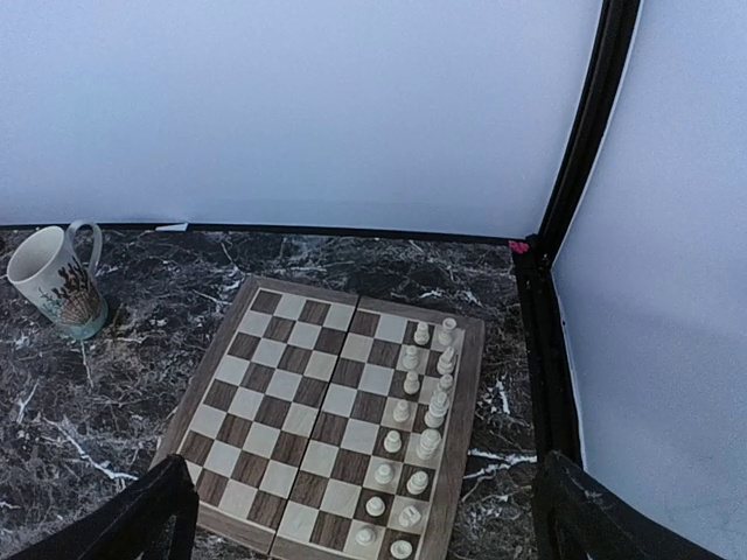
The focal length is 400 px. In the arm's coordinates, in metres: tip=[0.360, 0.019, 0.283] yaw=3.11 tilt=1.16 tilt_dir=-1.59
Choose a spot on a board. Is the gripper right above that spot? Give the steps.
Board: pixel (278, 428)
Where the gripper would land: (371, 541)
Offset right in the picture ~ -0.088 m
Offset up in the picture ~ 0.104 m
Picture right, in the arm's axes = (cos(yaw), sin(yaw)) = (cos(3.11), sin(3.11)) = (-1.000, 0.032)
Picture up, in the arm's axes = (-sin(yaw), cos(yaw)) = (-0.032, -1.000)
Move = offset right * picture right + offset up * picture up = -0.088 * (-1.000, 0.032) + 0.104 * (-0.032, -1.000) = (0.085, -0.107) m
Target = tip + move = (0.360, 0.019) + (0.085, -0.107) = (0.445, -0.088) m
Length of the move = sqrt(0.085**2 + (-0.107)**2) = 0.137 m
Lined up (within 0.02 m)? 0.137 >= 0.02, so no
